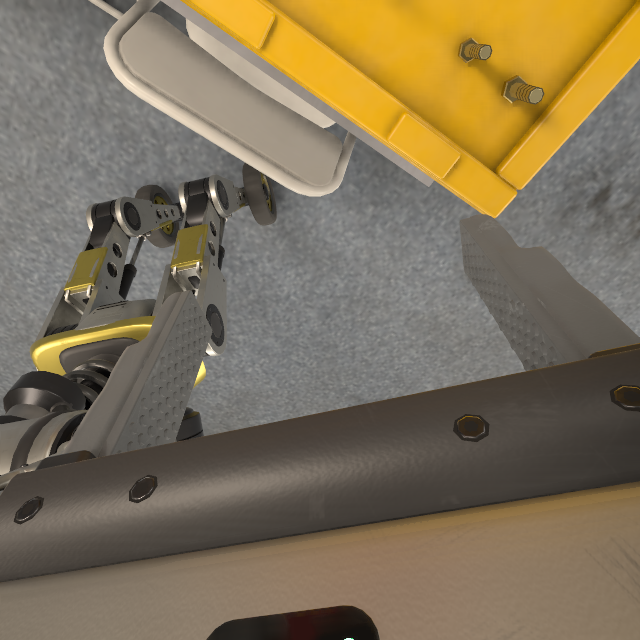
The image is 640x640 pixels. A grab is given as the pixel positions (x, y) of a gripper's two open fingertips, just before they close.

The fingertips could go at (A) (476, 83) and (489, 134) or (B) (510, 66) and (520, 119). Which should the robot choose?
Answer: B

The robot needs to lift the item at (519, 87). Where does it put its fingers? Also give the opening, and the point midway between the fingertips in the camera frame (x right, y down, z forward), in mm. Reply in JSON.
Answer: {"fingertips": [[508, 112], [528, 68]], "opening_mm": 35, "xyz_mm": [171, -198, 360]}

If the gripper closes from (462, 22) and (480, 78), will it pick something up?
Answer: Yes

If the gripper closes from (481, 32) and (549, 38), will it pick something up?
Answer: No

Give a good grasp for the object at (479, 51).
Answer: [[462, 65], [481, 34]]

